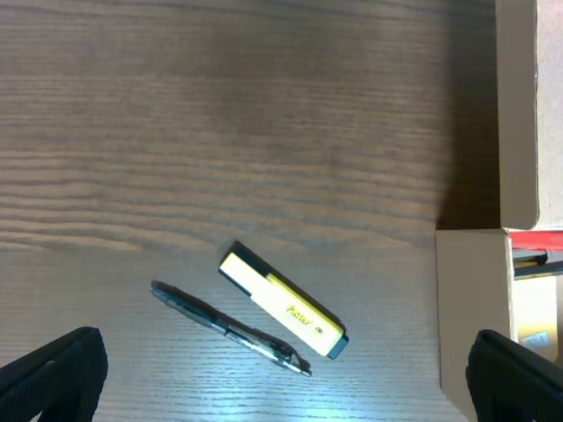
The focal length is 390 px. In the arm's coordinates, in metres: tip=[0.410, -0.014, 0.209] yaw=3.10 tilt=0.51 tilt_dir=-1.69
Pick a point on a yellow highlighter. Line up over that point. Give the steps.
Yellow highlighter: pixel (245, 268)
Going straight down, the gripper lands at: (270, 271)
Error right in the picture ≈ -0.018 m
Error up in the picture ≈ 0.002 m
Picture right, in the arm's axes = (cos(yaw), sin(yaw)) = (cos(3.10), sin(3.10)) = (-0.999, 0.042)
Picture up, in the arm's axes = (-sin(yaw), cos(yaw)) = (-0.042, -0.999)
Move = error right · picture right + error up · picture up = -0.018 · (-0.999, 0.042) + 0.002 · (-0.042, -0.999) = (0.018, -0.003) m
New position = tip + move = (0.410, -0.014) + (0.018, -0.003) = (0.428, -0.017) m
Distance to move = √(0.018² + (-0.003)²) = 0.018 m
Lined up before moving (within 0.02 m)? 0.018 < 0.02, so yes
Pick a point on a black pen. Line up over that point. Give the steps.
Black pen: pixel (250, 338)
Going straight down, the gripper lands at: (270, 271)
Error right in the picture ≈ -0.014 m
Error up in the picture ≈ -0.054 m
Picture right, in the arm's axes = (cos(yaw), sin(yaw)) = (cos(3.10), sin(3.10)) = (-0.999, 0.042)
Picture up, in the arm's axes = (-sin(yaw), cos(yaw)) = (-0.042, -0.999)
Move = error right · picture right + error up · picture up = -0.014 · (-0.999, 0.042) + (-0.054) · (-0.042, -0.999) = (0.016, 0.053) m
New position = tip + move = (0.410, -0.014) + (0.016, 0.053) = (0.426, 0.039) m
Distance to move = √(0.016² + 0.053²) = 0.055 m
Lined up before moving (within 0.02 m)? 0.055 ≥ 0.02, so no
